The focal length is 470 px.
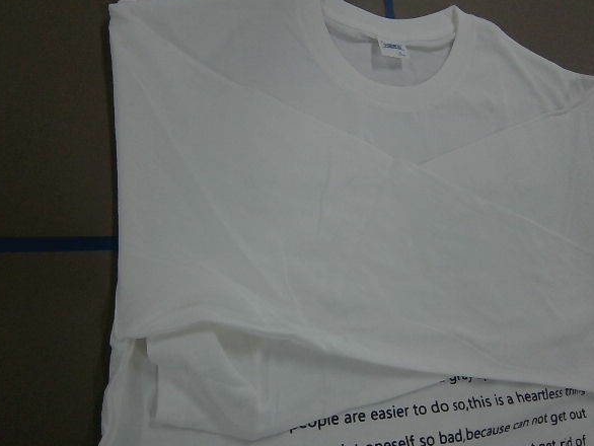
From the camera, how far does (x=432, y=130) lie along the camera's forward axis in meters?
0.443

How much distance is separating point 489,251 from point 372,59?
0.207 m

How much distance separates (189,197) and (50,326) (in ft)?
0.420

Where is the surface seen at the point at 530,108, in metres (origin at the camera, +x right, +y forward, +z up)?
(0.244, 0.490, 0.119)

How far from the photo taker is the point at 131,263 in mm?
334

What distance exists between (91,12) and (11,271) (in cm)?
20.6

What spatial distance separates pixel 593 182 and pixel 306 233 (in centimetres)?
32.7

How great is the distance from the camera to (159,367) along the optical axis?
1.058 feet

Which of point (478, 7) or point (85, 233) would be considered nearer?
point (85, 233)

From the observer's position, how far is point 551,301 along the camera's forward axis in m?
0.435

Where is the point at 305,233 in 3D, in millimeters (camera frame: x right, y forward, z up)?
(7, 376, -9)

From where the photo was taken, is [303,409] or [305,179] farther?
[305,179]

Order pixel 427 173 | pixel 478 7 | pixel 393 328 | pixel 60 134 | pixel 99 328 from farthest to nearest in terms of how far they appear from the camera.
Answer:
1. pixel 478 7
2. pixel 427 173
3. pixel 393 328
4. pixel 60 134
5. pixel 99 328

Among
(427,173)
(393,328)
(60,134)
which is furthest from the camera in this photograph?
(427,173)

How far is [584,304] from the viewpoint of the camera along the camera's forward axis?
1.468 feet

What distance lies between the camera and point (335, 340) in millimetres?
366

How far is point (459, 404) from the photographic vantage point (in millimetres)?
384

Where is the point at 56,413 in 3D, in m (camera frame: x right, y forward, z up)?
(-0.154, 0.300, -0.121)

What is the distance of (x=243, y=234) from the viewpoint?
361 millimetres

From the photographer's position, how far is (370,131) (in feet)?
1.382

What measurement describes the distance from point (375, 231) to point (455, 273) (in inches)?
3.20

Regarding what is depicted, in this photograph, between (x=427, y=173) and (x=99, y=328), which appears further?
(x=427, y=173)

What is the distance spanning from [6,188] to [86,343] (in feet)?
0.390
